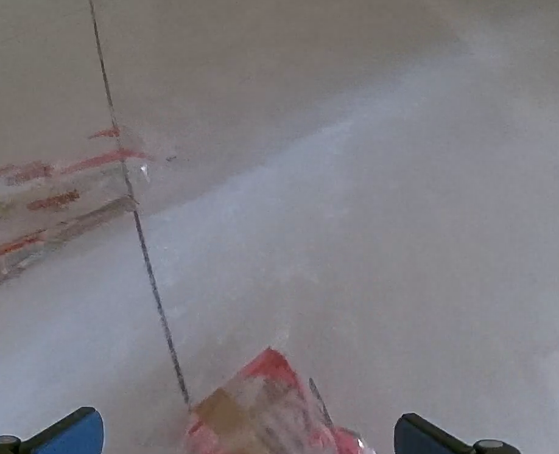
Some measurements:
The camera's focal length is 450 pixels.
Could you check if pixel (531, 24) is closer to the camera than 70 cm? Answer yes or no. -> yes
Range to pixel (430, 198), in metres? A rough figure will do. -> 0.27 m
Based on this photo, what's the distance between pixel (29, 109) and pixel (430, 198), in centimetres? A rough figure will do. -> 28 cm
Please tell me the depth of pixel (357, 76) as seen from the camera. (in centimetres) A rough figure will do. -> 32 cm
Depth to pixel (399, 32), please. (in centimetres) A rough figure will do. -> 36 cm
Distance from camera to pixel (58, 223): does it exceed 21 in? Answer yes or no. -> no
